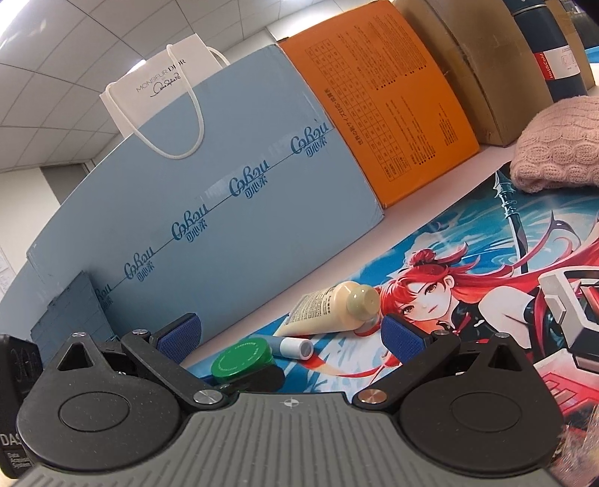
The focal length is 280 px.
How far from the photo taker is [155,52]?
2170 mm

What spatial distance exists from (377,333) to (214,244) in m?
0.210

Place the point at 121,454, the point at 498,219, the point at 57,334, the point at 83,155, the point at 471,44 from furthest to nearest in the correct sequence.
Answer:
the point at 83,155
the point at 57,334
the point at 471,44
the point at 498,219
the point at 121,454

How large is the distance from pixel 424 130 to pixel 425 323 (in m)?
0.292

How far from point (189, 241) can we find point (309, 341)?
18.6 centimetres

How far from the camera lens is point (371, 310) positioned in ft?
0.627

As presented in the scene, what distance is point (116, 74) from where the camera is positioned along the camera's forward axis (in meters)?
2.041

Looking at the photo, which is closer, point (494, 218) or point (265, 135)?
point (494, 218)

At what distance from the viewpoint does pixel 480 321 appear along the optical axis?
0.458 feet

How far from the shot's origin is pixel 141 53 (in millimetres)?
2009

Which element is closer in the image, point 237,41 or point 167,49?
point 167,49

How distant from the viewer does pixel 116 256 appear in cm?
30.3

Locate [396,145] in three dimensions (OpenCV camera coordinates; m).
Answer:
(0.148, -0.142, 0.348)

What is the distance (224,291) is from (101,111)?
11.404 ft

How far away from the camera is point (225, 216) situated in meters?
0.315

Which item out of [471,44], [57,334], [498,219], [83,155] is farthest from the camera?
[83,155]

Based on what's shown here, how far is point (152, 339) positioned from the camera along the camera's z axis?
9.2 cm

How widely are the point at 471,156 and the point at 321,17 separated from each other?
419.4 cm

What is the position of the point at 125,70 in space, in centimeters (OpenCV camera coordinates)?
(-171.4, -186.7, 211.2)

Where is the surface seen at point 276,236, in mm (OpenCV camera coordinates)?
(-16, -15, 332)

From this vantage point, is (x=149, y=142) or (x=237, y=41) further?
(x=237, y=41)

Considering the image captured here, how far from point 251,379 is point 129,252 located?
23.4cm

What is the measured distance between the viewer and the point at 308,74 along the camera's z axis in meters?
0.321
